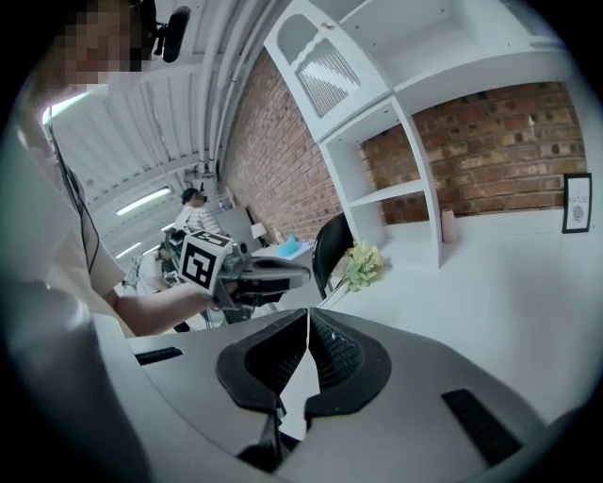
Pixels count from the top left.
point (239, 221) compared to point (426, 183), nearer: Point (426, 183)
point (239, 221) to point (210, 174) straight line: 1421mm
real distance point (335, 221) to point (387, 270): 250mm
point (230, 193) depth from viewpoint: 2558mm
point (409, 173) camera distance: 504mm
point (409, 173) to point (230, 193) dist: 2935mm
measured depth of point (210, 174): 2394mm
